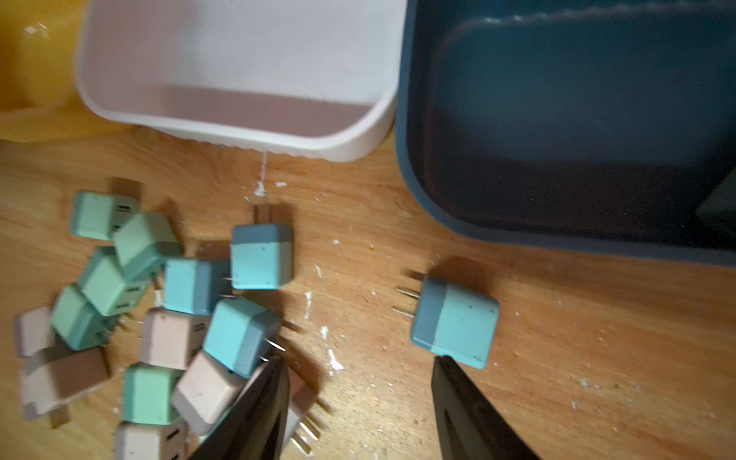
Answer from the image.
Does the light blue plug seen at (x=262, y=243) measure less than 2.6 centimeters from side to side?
no
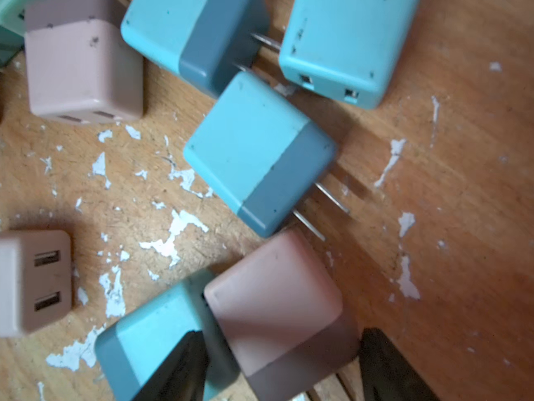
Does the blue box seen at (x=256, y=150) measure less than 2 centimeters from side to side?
no
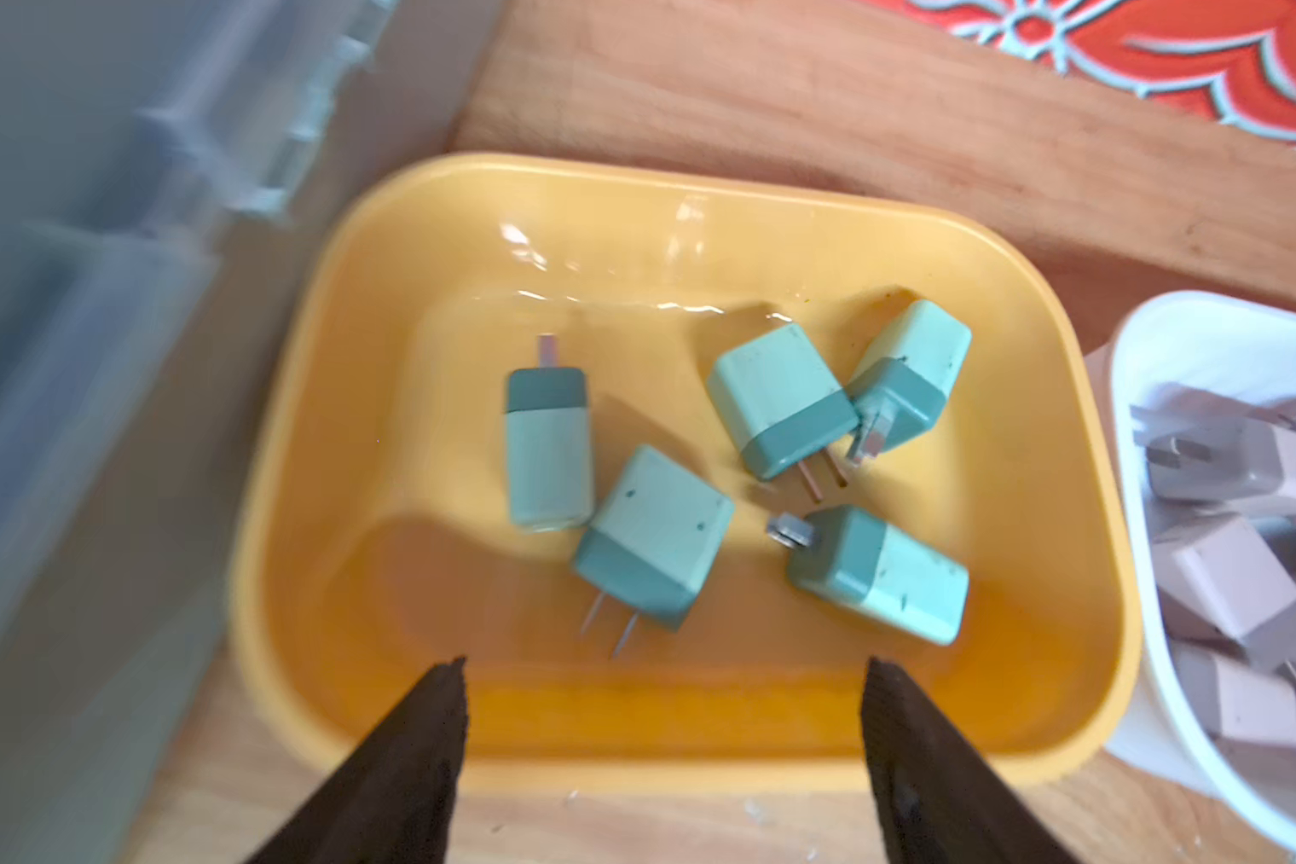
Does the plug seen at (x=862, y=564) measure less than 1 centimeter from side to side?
no
